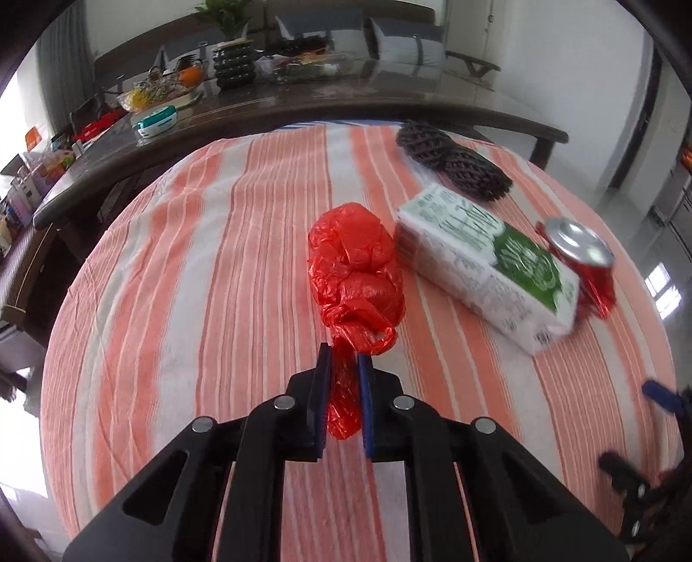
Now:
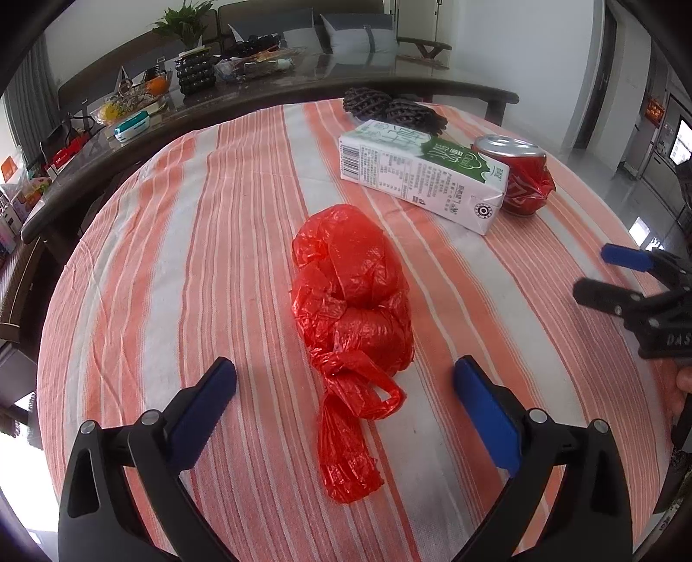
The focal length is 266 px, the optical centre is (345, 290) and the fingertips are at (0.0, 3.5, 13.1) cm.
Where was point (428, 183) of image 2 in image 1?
[493, 297]
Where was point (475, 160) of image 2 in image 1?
[549, 270]
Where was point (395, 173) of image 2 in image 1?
[459, 275]
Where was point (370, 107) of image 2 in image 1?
[429, 150]
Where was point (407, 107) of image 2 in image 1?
[473, 162]
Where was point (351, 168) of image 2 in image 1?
[406, 250]
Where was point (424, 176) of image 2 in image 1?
[491, 289]
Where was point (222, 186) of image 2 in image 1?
[246, 235]
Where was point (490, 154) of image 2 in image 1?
[562, 256]
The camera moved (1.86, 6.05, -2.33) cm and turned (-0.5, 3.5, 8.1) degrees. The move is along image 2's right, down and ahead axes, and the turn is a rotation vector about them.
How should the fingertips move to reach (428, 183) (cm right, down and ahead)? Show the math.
Match in image 1: (493, 297)
Lens distortion: too large to triangulate
Estimated depth ≈ 15.6 cm
Right of the camera ≈ 5.4 cm
Down from the camera ≈ -6.9 cm
Offset = (right, down, depth) - fingertips = (5.4, -6.9, 15.6) - (0.0, 3.5, 13.1) = (5.4, -10.4, 2.5) cm
Between the fingers? no
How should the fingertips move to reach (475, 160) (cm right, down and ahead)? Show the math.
Match in image 1: (549, 270)
Lens distortion: too large to triangulate
Estimated depth ≈ 15.0 cm
Right of the camera ≈ 8.9 cm
Down from the camera ≈ -8.9 cm
Offset = (right, down, depth) - fingertips = (8.9, -8.9, 15.0) - (0.0, 3.5, 13.1) = (8.9, -12.4, 1.9) cm
Between the fingers? no
